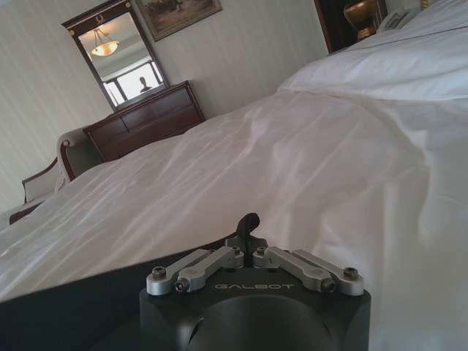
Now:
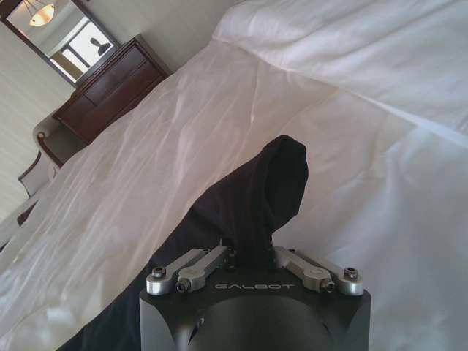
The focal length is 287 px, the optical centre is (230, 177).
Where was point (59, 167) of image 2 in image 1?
[71, 178]
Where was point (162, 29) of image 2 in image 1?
[212, 82]
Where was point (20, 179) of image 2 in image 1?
[24, 183]
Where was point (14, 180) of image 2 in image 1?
[17, 182]
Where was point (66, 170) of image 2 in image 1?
[90, 175]
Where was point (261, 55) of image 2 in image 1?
[377, 92]
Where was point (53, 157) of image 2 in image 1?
[67, 168]
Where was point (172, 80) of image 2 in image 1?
[234, 113]
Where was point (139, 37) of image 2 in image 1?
[190, 82]
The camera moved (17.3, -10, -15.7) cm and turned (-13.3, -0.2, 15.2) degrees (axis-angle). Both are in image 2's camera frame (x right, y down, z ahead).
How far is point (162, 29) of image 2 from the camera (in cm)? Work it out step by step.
Match in image 1: (212, 82)
Lens distortion: small
Without the rotation = (212, 82) rotated by (13.3, 0.2, -15.2) degrees = (175, 11)
Shift in y = 11 − 29 = -18 px
Pixels from centre = 11 − 177 = -166 px
Depth = (focal length × move down − pixels from centre × move ahead) ÷ shift = (287 × (-10) − (-166) × (-15.7)) ÷ (-18) = (-2870 − 2606.2) ÷ (-18) = -5476.2 ÷ (-18) = 304.2 cm
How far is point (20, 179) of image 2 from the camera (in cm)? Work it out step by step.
Match in image 1: (24, 183)
Lens distortion: small
Without the rotation = (24, 183) rotated by (13.3, 0.2, -15.2) degrees = (25, 171)
Shift in y = 171 − 179 = -8 px, too small to triangulate
Estimated depth ≈ 353.7 cm
